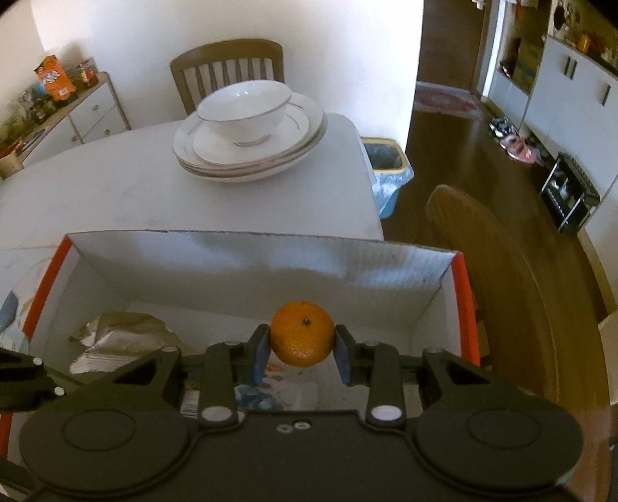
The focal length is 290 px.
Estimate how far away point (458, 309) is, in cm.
12.7
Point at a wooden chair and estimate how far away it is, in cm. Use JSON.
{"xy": [228, 70], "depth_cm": 88.0}
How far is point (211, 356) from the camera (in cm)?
9.1
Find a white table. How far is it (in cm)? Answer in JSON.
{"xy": [97, 201], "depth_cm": 36.2}
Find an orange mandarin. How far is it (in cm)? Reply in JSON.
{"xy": [302, 334], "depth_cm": 13.5}
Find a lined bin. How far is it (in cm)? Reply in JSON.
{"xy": [386, 166], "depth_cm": 108.9}
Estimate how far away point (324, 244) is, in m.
0.151
